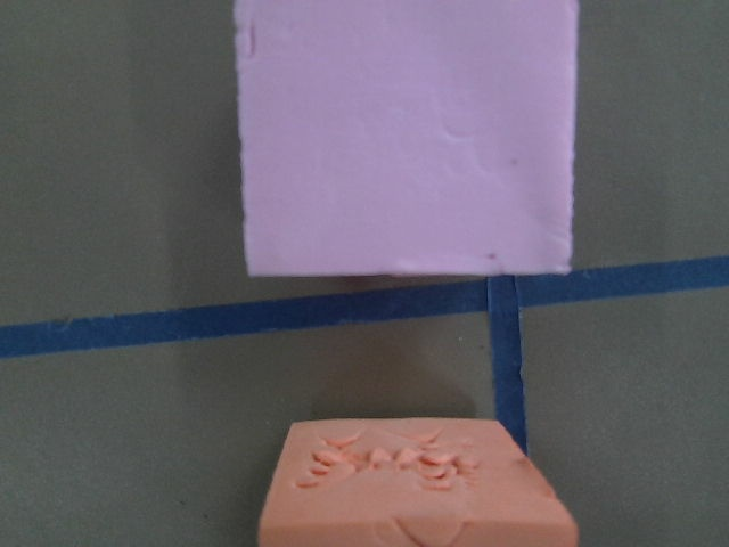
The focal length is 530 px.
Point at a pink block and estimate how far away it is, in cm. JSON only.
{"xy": [406, 137], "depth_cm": 9.9}
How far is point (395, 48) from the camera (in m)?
0.097
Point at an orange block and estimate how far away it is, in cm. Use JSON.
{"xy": [417, 490], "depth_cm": 11.3}
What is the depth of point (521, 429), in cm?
17.0
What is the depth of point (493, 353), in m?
0.166
